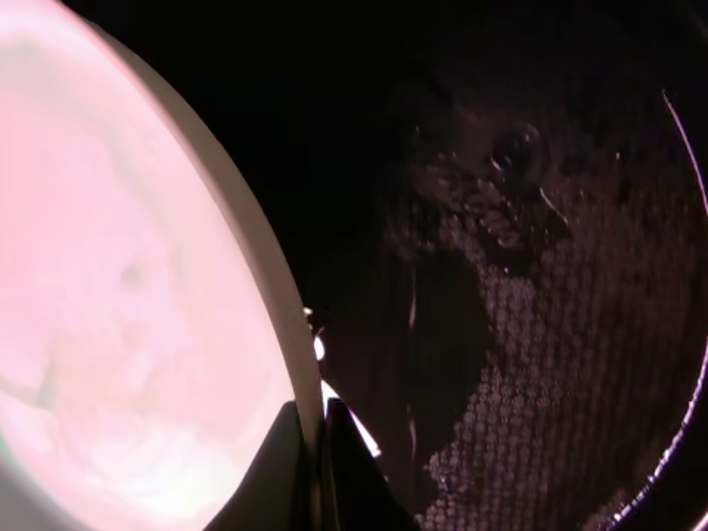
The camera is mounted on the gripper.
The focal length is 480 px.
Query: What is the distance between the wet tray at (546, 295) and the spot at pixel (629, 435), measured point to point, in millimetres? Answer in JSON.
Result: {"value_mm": 66}
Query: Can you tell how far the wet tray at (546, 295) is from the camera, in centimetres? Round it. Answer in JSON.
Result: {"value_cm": 18}
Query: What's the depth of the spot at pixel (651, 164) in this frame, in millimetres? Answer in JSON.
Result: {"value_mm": 165}
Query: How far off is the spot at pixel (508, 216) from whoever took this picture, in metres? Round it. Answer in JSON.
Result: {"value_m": 0.18}
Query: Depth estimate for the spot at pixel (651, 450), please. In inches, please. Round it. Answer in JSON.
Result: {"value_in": 8}
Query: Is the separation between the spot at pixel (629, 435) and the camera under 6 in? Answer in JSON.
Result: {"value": false}
